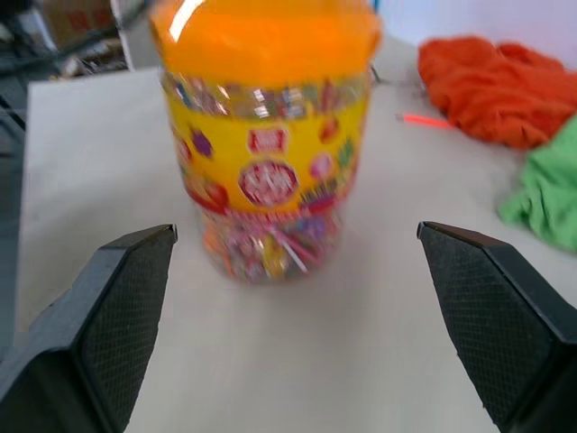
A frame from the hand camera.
- the spot at (22, 223) depth (from camera): 345 mm
- camera-to-spot at (453, 279) distance: 84 mm
- camera-to-spot at (234, 308) distance: 277 mm
- farthest of the spot at (555, 129) and the spot at (284, 114): The spot at (555, 129)
- the spot at (128, 406) observed depth: 70 mm
